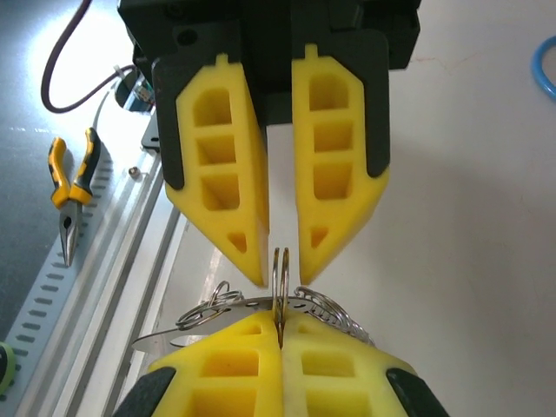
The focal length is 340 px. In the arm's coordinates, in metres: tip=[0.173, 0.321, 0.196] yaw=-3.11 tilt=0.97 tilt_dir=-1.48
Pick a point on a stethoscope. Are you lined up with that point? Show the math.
Stethoscope: at (539, 52)
Where the gripper would land, going straight down: (299, 370)
Error right in the image ≈ 0.271 m
Error up in the image ≈ 0.315 m
Image right, in the arm's axes = (cos(yaw), sin(yaw)) = (cos(-3.11), sin(-3.11)) = (-1.000, -0.032)
Image up, in the arm's axes = (-sin(yaw), cos(yaw)) = (0.032, -1.000)
Move = error right · image right + error up · image up = 0.271 · (-1.000, -0.032) + 0.315 · (0.032, -1.000) = (-0.261, -0.324) m
Target = tip + move = (0.173, 0.321) + (-0.261, -0.324) = (-0.088, -0.003) m
Length of the move = √((-0.261)² + (-0.324)²) = 0.416 m
Lined up (within 0.02 m)? 0.416 ≥ 0.02, so no
